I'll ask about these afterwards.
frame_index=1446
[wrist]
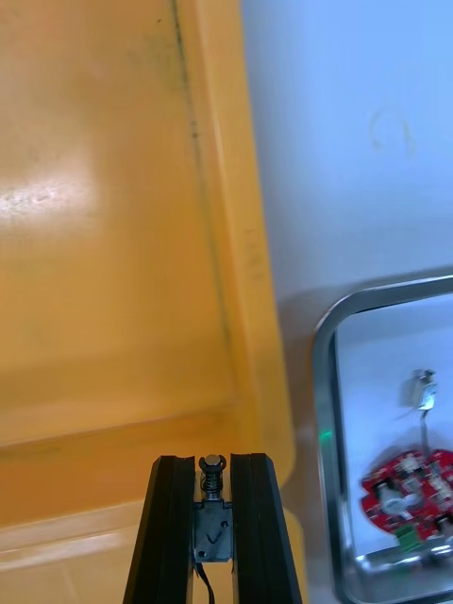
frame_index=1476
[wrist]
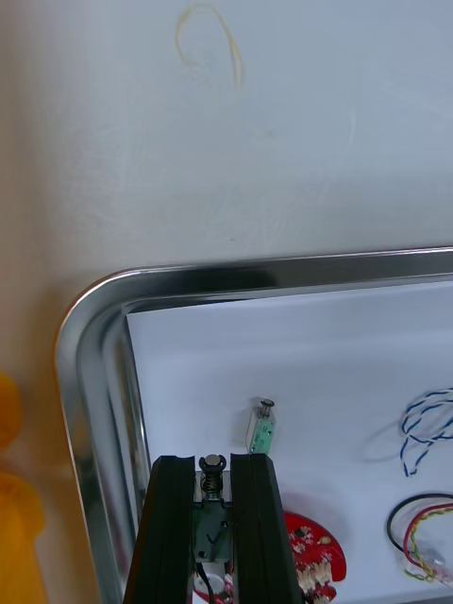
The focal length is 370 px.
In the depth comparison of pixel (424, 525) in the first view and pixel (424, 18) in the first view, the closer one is pixel (424, 18) in the first view.
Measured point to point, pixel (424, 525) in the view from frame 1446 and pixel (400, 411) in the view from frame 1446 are 10.4 cm apart.
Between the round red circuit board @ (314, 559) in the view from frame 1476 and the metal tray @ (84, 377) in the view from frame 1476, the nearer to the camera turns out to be the metal tray.
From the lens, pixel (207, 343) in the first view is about 24.0 cm away.
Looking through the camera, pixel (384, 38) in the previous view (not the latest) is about 20.5 cm away.
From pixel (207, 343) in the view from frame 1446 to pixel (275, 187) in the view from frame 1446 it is 10.5 cm.
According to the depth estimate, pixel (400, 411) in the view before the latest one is 26.6 cm from the camera.
